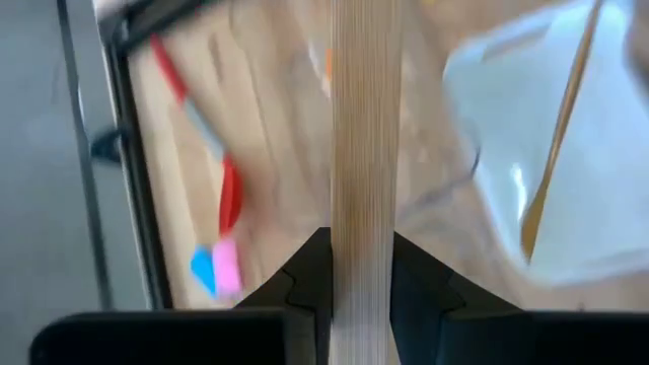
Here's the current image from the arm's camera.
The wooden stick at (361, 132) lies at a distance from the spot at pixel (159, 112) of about 0.475 metres.
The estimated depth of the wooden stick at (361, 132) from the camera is 0.079 metres.
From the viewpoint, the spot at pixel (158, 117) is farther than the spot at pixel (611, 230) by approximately 0.186 metres.
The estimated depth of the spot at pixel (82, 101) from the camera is 1.765 metres.
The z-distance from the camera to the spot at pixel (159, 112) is 0.471 metres.
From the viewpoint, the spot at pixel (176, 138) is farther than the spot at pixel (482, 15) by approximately 0.100 metres.
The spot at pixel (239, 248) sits 0.399 metres from the camera.
